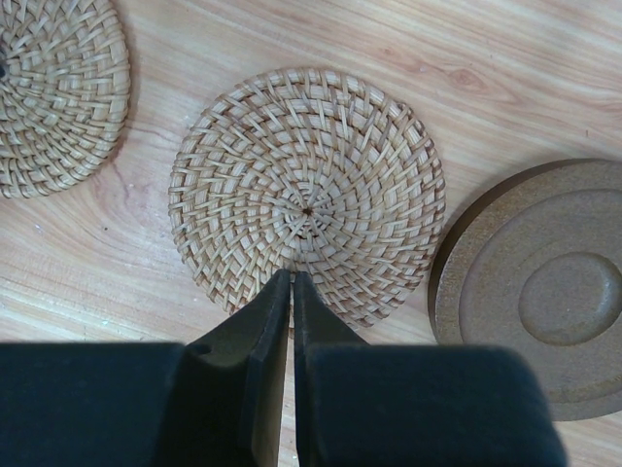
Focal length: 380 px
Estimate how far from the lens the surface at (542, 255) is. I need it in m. 0.145 meters
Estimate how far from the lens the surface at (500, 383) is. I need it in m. 0.032 meters
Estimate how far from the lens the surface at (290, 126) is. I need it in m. 0.138 meters
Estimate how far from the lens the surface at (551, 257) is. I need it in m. 0.145 meters
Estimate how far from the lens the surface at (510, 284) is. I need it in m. 0.151 meters
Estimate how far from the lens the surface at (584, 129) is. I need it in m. 0.139 meters
